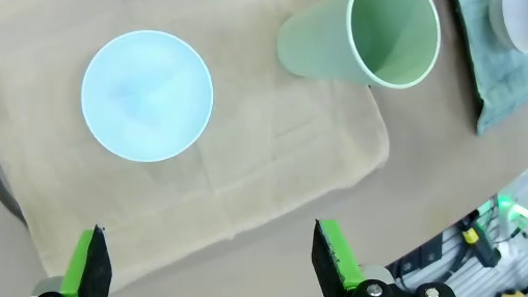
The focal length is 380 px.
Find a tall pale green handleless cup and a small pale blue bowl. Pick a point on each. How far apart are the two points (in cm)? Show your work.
Tall pale green handleless cup: pixel (372, 34), depth: about 33.7 cm
Small pale blue bowl: pixel (146, 95), depth: about 35.1 cm
Offset across the image: about 22.3 cm
Depth offset = 35.1 - 33.7 = 1.4 cm
Straight-line distance = sqrt(offset across the image^2 + depth offset^2) = sqrt(22.3^2 + 1.4^2) = 22.3 cm
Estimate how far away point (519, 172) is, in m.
0.52
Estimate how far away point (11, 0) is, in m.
0.33
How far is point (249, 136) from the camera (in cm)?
39.6
